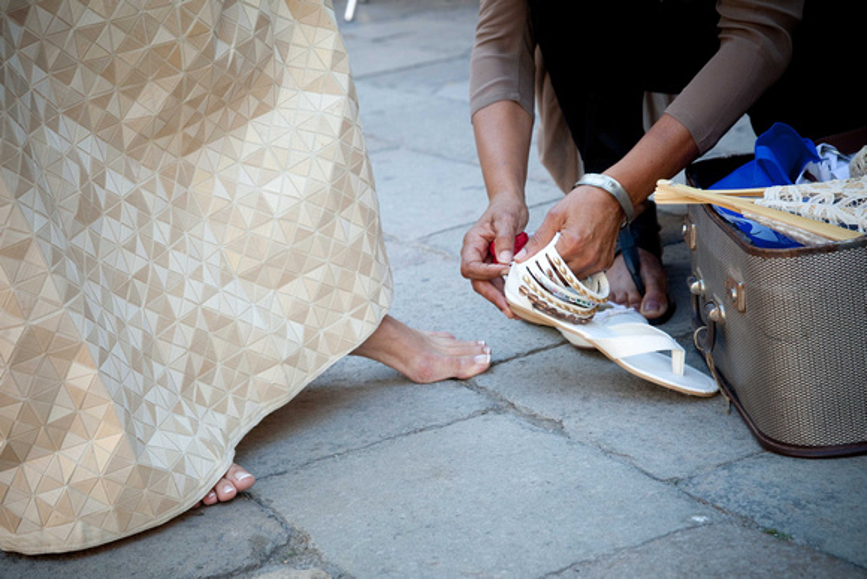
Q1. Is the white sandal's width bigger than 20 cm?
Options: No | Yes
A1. No

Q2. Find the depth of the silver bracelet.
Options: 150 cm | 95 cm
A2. 150 cm

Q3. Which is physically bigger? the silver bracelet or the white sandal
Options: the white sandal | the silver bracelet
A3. the white sandal

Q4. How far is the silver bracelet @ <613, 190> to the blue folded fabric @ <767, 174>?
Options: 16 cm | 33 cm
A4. 16 cm

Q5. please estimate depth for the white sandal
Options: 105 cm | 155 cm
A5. 155 cm

